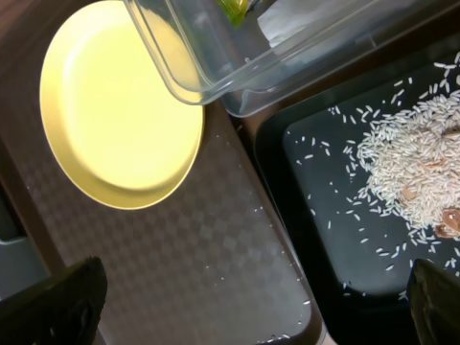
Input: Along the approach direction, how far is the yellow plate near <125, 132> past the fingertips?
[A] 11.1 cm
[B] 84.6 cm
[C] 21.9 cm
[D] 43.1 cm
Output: [C]
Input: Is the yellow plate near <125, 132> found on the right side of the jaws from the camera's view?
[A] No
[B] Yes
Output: [A]
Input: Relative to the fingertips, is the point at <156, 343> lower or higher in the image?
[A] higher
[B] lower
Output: [B]
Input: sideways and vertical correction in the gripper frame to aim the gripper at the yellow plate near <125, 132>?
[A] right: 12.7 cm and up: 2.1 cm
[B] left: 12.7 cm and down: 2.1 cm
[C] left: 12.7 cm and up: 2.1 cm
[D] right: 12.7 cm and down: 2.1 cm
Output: [B]
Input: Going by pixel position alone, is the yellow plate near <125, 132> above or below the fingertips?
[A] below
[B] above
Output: [B]
